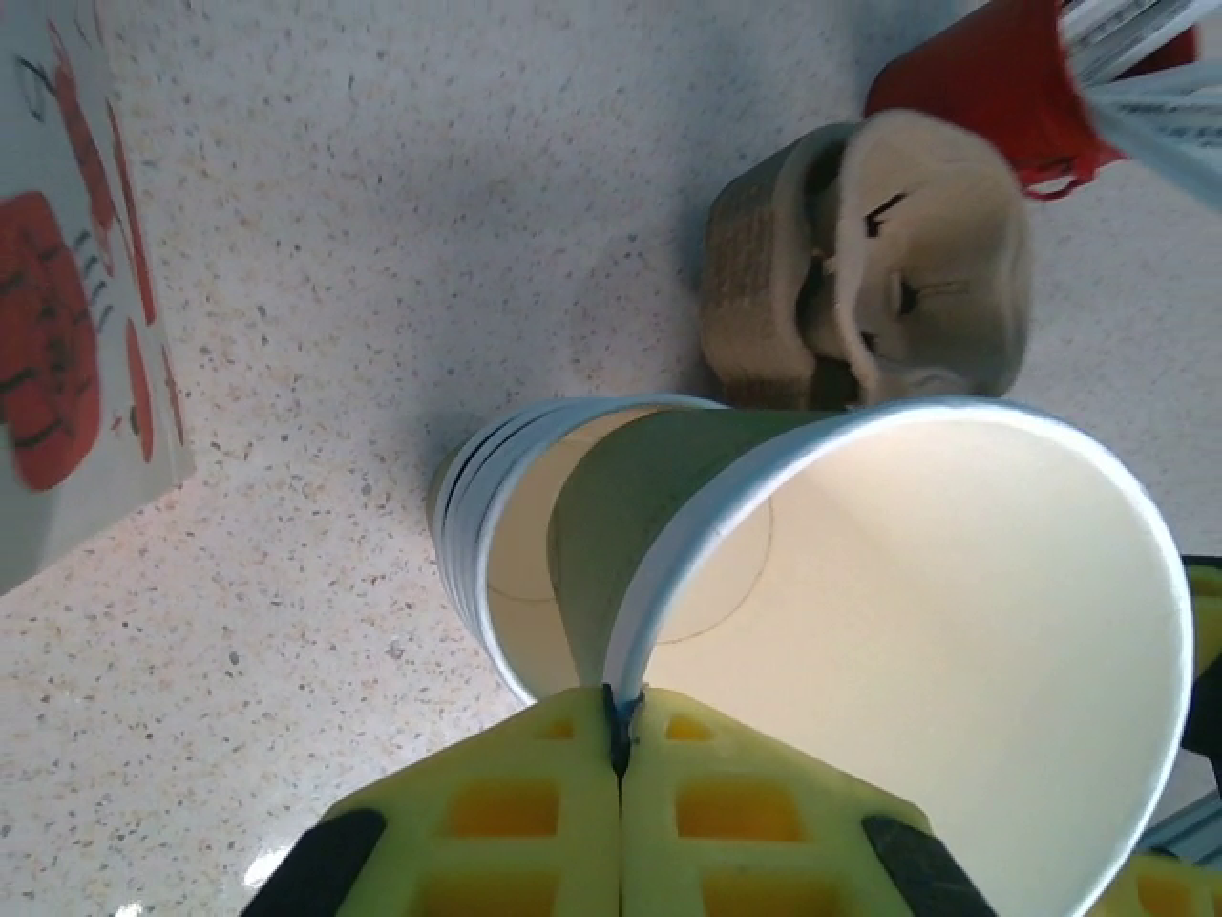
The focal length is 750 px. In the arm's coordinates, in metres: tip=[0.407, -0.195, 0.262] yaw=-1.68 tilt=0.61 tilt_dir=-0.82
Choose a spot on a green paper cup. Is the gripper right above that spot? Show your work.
Green paper cup: at (917, 631)
Spot straight below the gripper: (384, 526)
Gap right in the picture ≈ 0.076 m
Gap up in the picture ≈ -0.001 m
Picture right, in the arm's axes = (cos(yaw), sin(yaw)) = (cos(-1.68), sin(-1.68)) = (-0.109, -0.994)
Picture up, in the arm's axes = (-sin(yaw), cos(yaw)) = (0.994, -0.109)
Move = gap right × picture right + gap up × picture up = 0.076 × (-0.109, -0.994) + (-0.001) × (0.994, -0.109) = (-0.009, -0.075) m
New position = tip + move = (0.407, -0.195) + (-0.009, -0.075) = (0.398, -0.270) m
Distance to move = √((-0.009)² + (-0.075)²) = 0.076 m
Lined up (within 0.02 m)? 0.076 ≥ 0.02, so no
